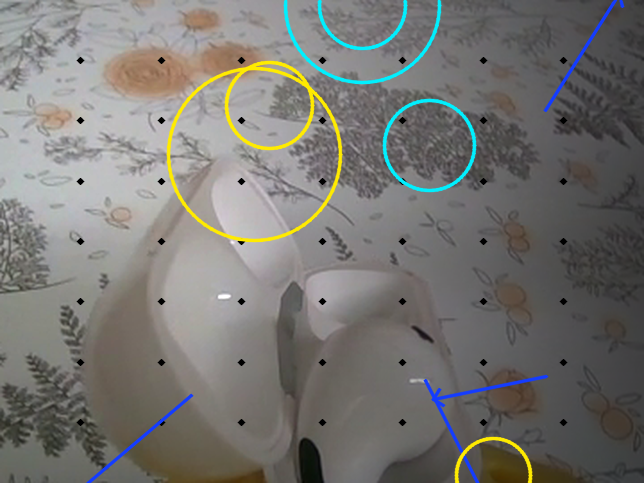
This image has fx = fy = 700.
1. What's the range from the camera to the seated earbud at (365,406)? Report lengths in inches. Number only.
2.6
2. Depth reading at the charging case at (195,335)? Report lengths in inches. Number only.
2.6
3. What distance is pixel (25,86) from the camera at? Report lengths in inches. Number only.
12.6
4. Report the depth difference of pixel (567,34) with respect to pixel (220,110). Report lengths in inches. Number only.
3.7
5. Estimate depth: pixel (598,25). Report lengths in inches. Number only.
17.1
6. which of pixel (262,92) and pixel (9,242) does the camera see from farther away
pixel (262,92)
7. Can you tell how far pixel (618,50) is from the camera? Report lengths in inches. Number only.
16.4
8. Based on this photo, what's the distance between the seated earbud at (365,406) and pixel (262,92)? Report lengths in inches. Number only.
11.5
